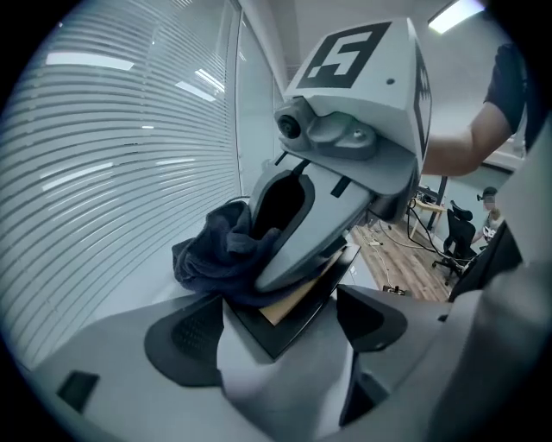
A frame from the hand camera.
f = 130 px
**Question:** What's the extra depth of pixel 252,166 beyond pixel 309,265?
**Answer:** It's 83.1 cm deeper.

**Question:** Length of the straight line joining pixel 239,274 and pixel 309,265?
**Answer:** My estimate is 5.7 cm.

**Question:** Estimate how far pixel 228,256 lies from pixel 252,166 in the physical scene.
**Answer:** Roughly 95.0 cm.

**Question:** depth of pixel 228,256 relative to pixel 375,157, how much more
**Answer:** 3.5 cm more distance.

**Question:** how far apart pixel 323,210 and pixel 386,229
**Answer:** Best guess: 280.9 cm.

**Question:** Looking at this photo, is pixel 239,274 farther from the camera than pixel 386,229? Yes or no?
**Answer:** no

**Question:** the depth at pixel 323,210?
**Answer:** Around 8.5 cm.

